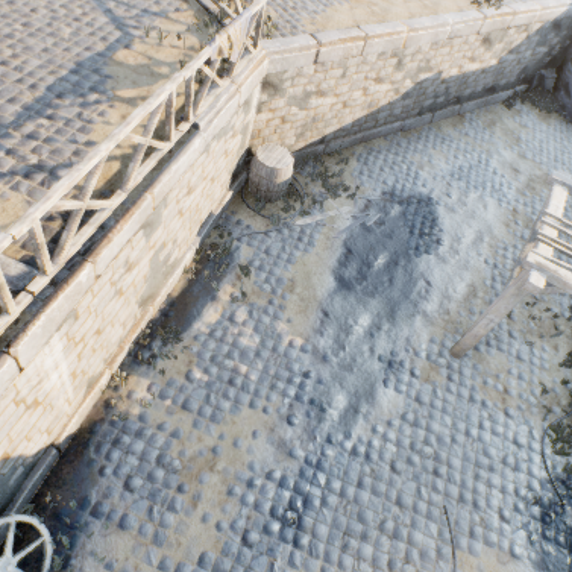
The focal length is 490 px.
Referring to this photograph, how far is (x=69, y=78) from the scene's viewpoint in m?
8.07

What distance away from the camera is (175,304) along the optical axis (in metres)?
9.75

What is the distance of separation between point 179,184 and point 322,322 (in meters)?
4.13

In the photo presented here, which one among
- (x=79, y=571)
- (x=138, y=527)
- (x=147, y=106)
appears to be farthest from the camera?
(x=138, y=527)

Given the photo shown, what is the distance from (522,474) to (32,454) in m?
8.32

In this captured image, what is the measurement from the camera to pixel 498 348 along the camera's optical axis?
10784 millimetres

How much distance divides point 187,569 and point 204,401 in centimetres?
254

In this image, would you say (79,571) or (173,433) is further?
(173,433)

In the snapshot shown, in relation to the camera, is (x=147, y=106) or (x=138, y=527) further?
(x=138, y=527)

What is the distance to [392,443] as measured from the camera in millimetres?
8986

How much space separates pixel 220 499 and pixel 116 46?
825 centimetres

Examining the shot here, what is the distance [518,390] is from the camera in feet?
33.6

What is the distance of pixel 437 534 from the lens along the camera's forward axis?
8.23 meters

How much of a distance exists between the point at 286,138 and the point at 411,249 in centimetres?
423

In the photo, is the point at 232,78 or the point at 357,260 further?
the point at 357,260

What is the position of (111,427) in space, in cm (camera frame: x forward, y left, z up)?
(815, 289, -231)

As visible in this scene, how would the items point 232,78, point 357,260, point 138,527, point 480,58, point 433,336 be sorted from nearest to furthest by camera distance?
1. point 138,527
2. point 232,78
3. point 433,336
4. point 357,260
5. point 480,58

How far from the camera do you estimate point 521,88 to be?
1781 cm

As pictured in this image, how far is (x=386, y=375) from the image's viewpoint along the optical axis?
385 inches

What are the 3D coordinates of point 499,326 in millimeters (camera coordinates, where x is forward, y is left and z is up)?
(11147, -4873, -904)

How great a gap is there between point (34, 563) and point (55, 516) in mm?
603

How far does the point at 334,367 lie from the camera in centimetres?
965

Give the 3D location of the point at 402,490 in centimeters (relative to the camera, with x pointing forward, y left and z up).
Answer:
(853, -200, -349)
